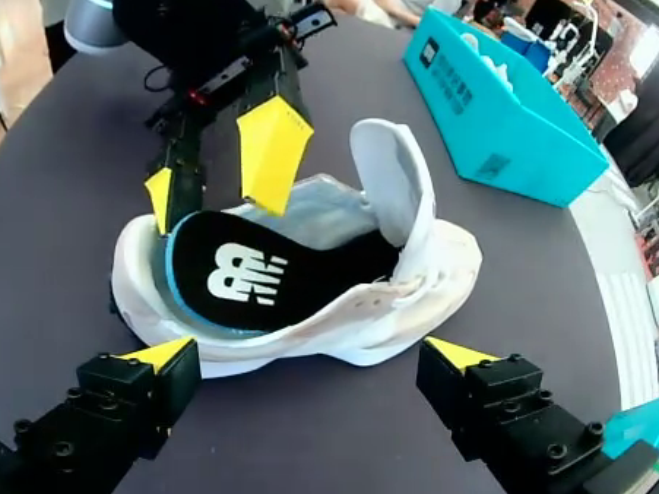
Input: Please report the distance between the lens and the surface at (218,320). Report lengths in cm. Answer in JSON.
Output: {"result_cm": 12.5}
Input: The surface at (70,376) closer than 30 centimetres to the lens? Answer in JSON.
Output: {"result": true}
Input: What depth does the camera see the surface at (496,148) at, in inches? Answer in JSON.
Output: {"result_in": 13.6}
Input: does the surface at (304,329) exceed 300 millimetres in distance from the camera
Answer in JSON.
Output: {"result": false}
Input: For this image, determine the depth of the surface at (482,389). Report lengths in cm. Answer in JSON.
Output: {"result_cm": 6.8}
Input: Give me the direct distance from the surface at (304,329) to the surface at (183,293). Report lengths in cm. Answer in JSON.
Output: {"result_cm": 5.7}
